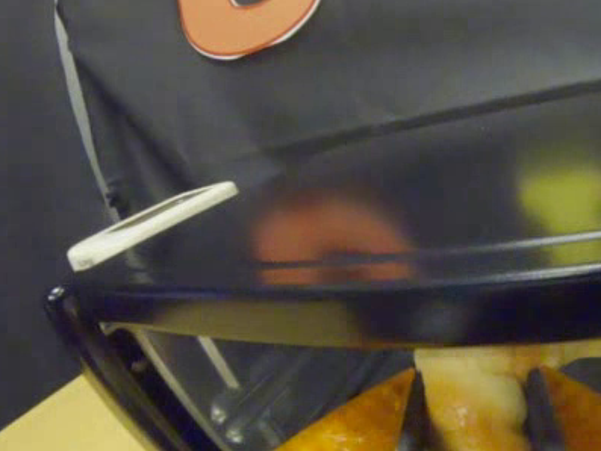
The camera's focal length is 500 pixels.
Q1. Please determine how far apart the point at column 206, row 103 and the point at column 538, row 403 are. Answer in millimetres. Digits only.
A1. 753

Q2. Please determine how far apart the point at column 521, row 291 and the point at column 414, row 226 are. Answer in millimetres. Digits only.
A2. 46

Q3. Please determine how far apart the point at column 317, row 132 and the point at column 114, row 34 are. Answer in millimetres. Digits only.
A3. 525

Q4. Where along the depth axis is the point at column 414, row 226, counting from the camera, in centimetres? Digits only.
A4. 12

